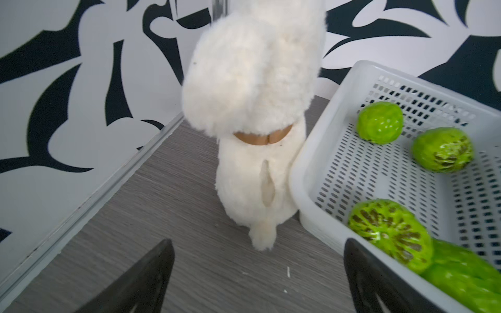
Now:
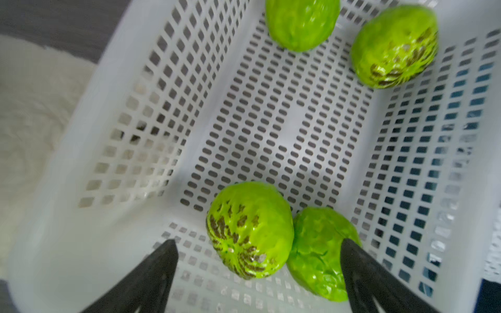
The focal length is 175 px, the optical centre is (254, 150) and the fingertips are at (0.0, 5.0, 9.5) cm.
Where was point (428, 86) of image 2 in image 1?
[481, 176]
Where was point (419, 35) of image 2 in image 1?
[460, 138]
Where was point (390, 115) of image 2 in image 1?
[457, 190]
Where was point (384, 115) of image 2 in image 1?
[452, 190]
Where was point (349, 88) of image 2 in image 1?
[415, 171]
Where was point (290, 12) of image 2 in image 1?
[378, 120]
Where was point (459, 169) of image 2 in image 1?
out of view
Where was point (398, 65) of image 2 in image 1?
[453, 153]
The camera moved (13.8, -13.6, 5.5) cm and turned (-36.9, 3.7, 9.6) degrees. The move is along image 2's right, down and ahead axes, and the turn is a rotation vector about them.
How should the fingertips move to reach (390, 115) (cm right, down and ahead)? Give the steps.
Same point in image 1: (457, 190)
Lens distortion: small
Without the rotation = (457, 190) rotated by (36.9, -3.7, -9.6) degrees = (450, 36)
Disparity in y = 36 - 115 = -79 px
Pixels from centre = 36 - 150 = -114 px
Depth = (focal length × move down - pixels from centre × move ahead) / disparity = (175 × (-13.6) - (-114) × 5.5) / (-79) = (-2380 - (-627)) / (-79) = -1753 / (-79) = 22.2 cm
Right of the camera ≈ 17.2 cm
Down from the camera ≈ -4.2 cm
From the fingertips = (right, down, depth) - fingertips = (17.2, -4.2, 22.2) - (0.0, 5.0, 9.5) = (17.2, -9.2, 12.7) cm
Between the fingers? no
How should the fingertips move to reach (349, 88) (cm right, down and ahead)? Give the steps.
Same point in image 1: (415, 171)
Lens distortion: small, but non-square pixels can throw off triangulation
Estimated depth ≈ 22.2 cm
Right of the camera ≈ 12.0 cm
Down from the camera ≈ -7.4 cm
From the fingertips = (right, down, depth) - fingertips = (12.0, -7.4, 22.2) - (0.0, 5.0, 9.5) = (12.0, -12.4, 12.7) cm
Between the fingers? no
